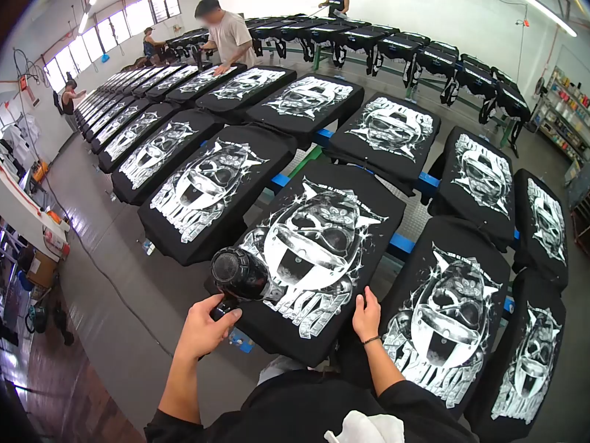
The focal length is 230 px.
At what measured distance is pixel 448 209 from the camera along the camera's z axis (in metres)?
0.72

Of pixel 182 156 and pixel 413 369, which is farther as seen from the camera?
pixel 182 156

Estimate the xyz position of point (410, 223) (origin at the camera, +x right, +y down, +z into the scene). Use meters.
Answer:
(0.869, 0.018, 1.555)

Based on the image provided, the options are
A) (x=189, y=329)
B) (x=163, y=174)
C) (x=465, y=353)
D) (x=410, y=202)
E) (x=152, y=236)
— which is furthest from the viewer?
(x=410, y=202)

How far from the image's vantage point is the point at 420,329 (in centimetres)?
51.3

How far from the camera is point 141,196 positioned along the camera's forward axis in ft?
2.92

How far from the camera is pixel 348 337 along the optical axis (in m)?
0.67

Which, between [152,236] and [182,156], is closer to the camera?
[152,236]

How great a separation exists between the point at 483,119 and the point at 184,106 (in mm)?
3112

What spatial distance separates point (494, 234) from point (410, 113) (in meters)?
0.76

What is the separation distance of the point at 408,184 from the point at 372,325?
22.61 inches

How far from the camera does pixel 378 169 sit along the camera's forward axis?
0.82 metres

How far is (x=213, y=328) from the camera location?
0.32 meters

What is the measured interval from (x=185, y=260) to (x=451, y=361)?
894 millimetres

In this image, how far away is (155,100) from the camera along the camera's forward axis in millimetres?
1443

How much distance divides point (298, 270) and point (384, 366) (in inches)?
14.09

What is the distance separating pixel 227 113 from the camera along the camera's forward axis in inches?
44.75

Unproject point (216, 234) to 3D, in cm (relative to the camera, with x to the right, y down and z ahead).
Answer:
(-27.9, 4.7, 76.9)

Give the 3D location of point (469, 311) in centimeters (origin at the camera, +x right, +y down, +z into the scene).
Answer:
(53.7, 28.1, 50.7)

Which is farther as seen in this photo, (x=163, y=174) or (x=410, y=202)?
(x=410, y=202)

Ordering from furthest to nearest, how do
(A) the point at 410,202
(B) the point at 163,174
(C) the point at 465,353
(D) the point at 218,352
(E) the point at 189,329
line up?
1. (A) the point at 410,202
2. (D) the point at 218,352
3. (B) the point at 163,174
4. (C) the point at 465,353
5. (E) the point at 189,329

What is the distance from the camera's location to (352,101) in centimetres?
113.4

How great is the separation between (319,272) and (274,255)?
14.3 centimetres
